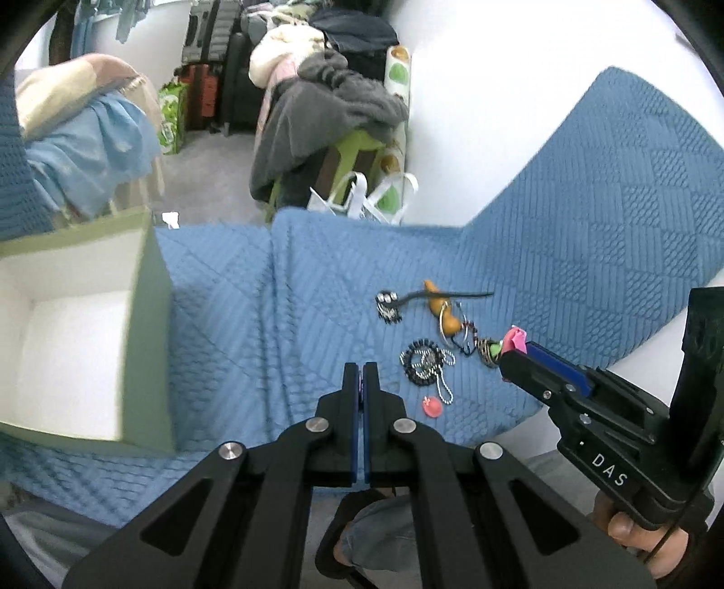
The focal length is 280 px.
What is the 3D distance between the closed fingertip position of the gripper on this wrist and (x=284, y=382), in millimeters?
136

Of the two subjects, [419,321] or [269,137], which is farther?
[269,137]

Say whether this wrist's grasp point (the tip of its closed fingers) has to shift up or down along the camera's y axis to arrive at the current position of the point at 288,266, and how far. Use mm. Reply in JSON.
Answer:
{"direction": "up", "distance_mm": 73}

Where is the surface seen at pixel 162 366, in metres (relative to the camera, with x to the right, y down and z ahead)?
(-0.166, 0.057, 0.189)

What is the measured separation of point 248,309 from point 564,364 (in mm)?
281

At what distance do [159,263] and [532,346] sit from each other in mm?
302

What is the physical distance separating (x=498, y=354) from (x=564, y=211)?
0.247 m

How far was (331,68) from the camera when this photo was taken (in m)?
0.549

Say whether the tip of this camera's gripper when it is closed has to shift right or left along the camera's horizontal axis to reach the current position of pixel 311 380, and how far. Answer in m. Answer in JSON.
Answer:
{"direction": "left", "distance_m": 0.045}

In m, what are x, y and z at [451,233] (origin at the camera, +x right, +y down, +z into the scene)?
(0.174, -0.123, 0.490)

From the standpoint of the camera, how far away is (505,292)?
0.419 m

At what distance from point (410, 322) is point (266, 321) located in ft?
0.571

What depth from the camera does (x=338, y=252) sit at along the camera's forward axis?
36.7cm

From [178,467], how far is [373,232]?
395 mm

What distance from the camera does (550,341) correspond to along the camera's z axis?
0.346m

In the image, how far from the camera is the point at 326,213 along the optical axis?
0.409 m

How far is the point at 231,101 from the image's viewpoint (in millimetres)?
1070

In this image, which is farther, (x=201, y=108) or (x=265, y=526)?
(x=201, y=108)

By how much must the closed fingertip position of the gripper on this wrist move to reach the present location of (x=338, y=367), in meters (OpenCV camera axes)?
(-0.020, 0.034, 0.142)

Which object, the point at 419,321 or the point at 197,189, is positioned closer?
the point at 419,321

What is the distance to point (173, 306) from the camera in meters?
0.244

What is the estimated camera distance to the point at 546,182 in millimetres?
349

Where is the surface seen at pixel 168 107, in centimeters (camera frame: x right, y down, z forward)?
(-86.7, -87.5, 81.5)

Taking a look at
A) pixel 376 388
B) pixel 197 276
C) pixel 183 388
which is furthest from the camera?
pixel 197 276

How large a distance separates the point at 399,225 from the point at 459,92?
527 mm

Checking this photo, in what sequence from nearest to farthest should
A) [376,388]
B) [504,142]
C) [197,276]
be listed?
1. [376,388]
2. [197,276]
3. [504,142]

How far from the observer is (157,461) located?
0.521 feet
